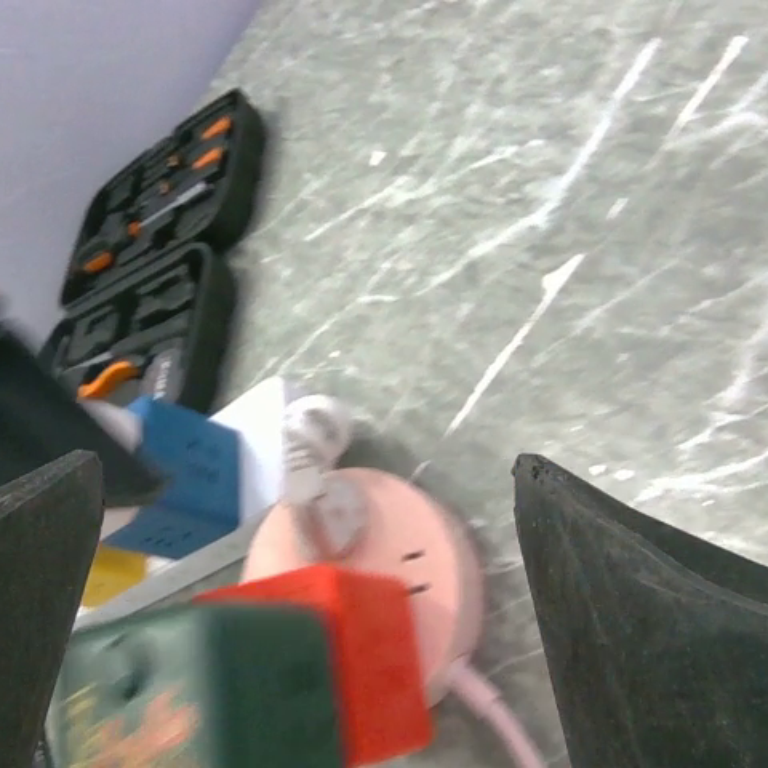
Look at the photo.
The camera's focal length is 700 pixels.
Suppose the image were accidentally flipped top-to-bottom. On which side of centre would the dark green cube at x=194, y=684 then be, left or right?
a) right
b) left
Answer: b) left
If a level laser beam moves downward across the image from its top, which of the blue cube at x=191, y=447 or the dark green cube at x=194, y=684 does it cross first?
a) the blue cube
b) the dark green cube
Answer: a) the blue cube
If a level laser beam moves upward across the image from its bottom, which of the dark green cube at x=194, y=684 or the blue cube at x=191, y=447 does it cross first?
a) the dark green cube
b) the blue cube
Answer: a) the dark green cube
